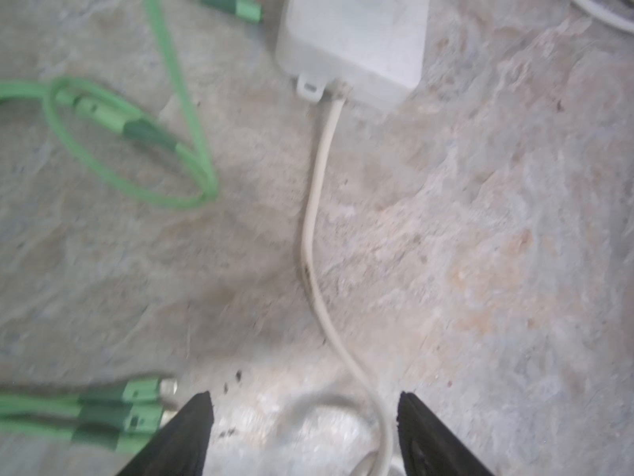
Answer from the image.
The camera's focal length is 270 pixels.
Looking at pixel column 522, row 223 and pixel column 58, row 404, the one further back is pixel column 522, row 223.
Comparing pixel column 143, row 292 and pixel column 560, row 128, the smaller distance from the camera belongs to pixel column 143, row 292.
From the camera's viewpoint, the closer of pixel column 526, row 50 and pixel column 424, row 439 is pixel column 424, row 439.
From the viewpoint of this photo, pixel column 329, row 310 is 16 cm away.
